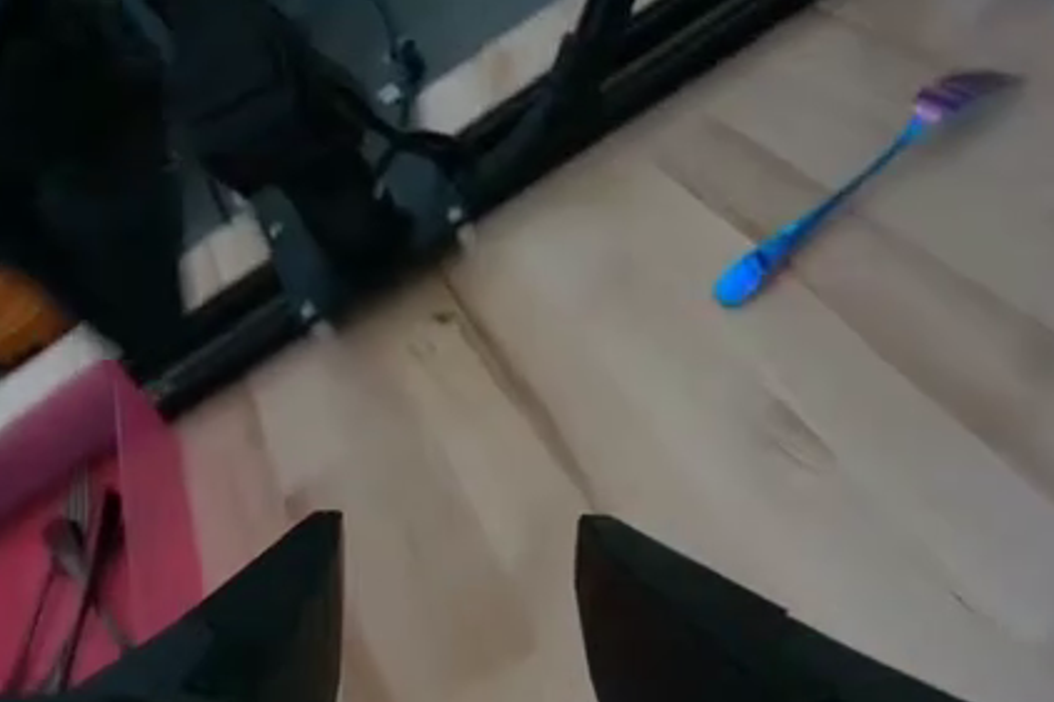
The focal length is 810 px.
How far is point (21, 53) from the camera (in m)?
0.199
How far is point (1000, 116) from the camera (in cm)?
37.0
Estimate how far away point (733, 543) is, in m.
0.315
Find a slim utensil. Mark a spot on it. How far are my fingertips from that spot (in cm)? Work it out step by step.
Where the fingertips would meet: pixel (482, 558), depth ≈ 11.0 cm
Slim utensil: pixel (947, 98), depth ≈ 38.1 cm
Ahead = object depth − fingertip depth = 38.1 − 11.0 = 27.1 cm
Right of the fingertips ≈ 24.7 cm
Down from the fingertips ≈ -17.1 cm
Total distance = √(ahead² + right² + down²) = √(27.1² + 24.7² + (-17.1)²) = 40.5 cm
